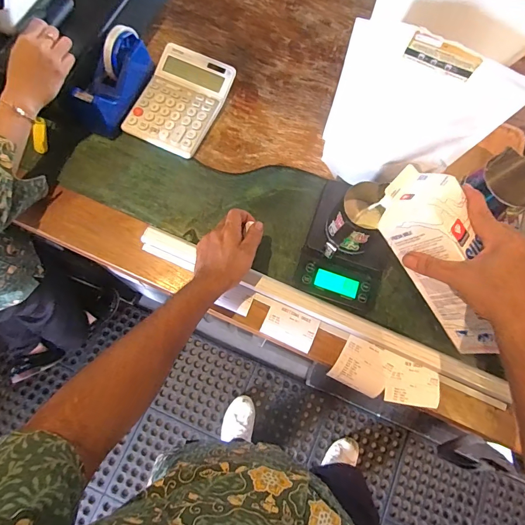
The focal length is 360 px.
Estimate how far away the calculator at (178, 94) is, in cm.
63.0
